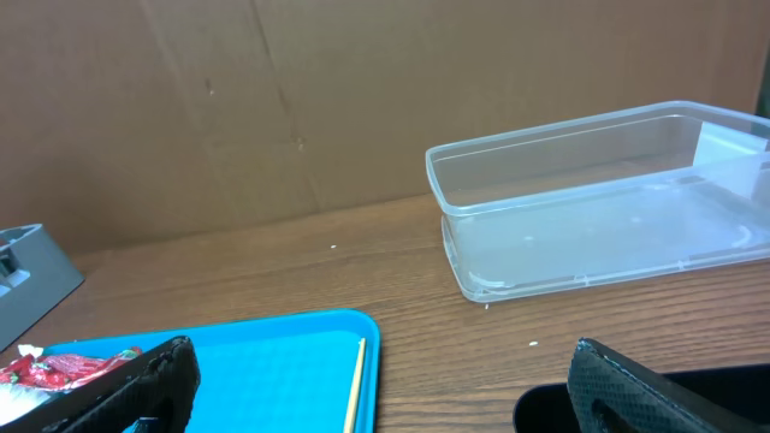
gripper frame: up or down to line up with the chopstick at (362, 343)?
down

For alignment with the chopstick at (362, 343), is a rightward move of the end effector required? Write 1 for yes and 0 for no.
0

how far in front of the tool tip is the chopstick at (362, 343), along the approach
19.6 centimeters

